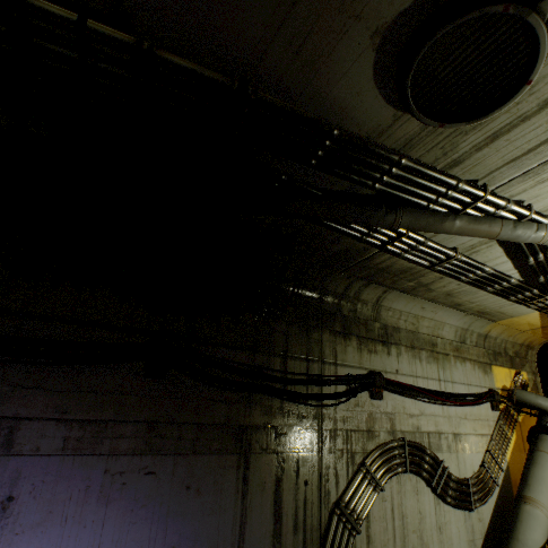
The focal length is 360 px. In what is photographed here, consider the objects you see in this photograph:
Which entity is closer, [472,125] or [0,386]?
[472,125]

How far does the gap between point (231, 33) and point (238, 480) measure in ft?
12.6

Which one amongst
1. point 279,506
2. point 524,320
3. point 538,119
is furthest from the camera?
point 524,320

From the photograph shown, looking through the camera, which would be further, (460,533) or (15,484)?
(460,533)

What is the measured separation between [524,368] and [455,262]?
491 cm

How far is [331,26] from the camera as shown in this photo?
79.8 inches

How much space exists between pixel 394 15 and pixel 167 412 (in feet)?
11.9

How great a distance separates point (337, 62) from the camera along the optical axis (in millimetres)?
2207

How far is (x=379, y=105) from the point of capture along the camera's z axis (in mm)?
2444

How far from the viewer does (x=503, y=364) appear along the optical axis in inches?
270

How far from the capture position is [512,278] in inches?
179

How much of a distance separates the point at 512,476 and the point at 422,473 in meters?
2.49

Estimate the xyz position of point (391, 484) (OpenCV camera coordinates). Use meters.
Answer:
(1.59, 2.82, 4.58)

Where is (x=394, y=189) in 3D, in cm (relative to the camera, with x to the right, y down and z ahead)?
(103, -71, 299)

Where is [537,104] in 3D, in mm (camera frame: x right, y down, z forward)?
(1764, -1128, 2313)

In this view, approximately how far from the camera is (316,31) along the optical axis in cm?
206

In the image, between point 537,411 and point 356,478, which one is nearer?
point 356,478

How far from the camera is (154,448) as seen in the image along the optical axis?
345cm

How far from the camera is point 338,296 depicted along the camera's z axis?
5149 mm

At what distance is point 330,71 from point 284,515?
415 centimetres

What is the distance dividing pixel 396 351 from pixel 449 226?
2800 mm

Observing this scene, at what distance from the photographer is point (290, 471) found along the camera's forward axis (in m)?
3.99

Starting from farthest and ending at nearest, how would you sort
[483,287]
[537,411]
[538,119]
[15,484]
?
[537,411], [483,287], [15,484], [538,119]
